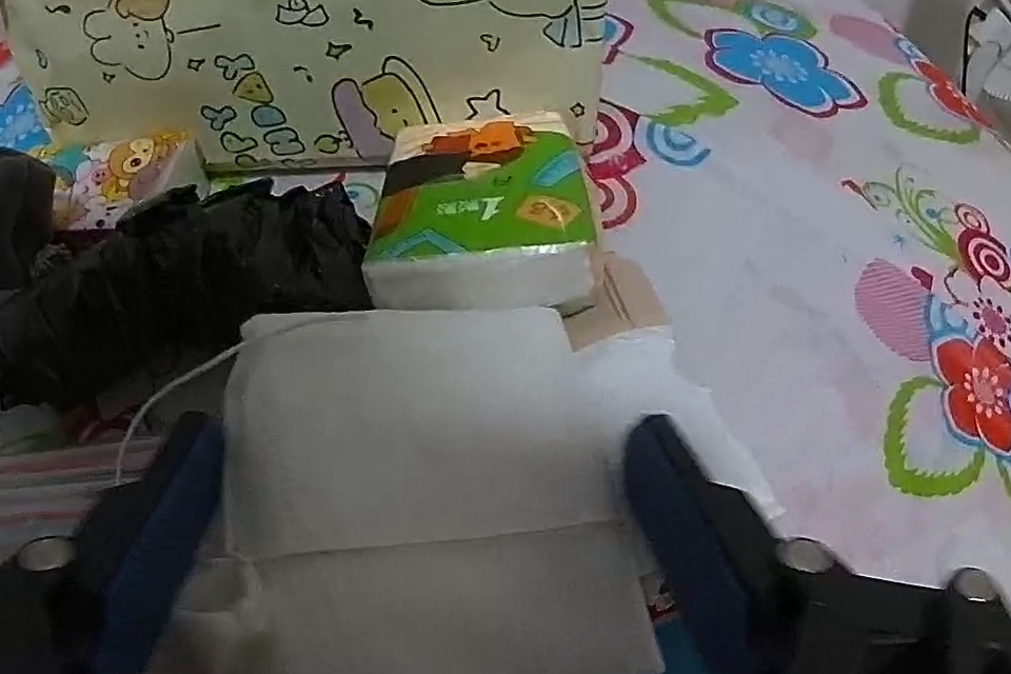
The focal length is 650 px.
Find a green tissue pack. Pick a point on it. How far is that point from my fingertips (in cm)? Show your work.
Where the fingertips would meet: at (430, 432), depth ≈ 12.9 cm
Green tissue pack: at (482, 217), depth ≈ 14.8 cm
Forward = object depth - fingertip depth = 14.8 - 12.9 = 1.9 cm
Right of the fingertips ≈ 1.2 cm
Down from the fingertips ≈ -4.5 cm
Total distance = √(forward² + right² + down²) = √(1.9² + 1.2² + (-4.5)²) = 5.0 cm
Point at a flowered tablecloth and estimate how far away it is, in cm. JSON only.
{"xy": [904, 271], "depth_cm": 16.6}
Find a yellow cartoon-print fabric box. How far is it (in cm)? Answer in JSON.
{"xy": [313, 28], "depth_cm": 17.6}
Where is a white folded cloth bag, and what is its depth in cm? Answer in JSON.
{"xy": [420, 522], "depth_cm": 9.6}
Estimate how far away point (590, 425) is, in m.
0.11
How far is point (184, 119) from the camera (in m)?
0.20
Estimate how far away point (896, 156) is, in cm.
21.0
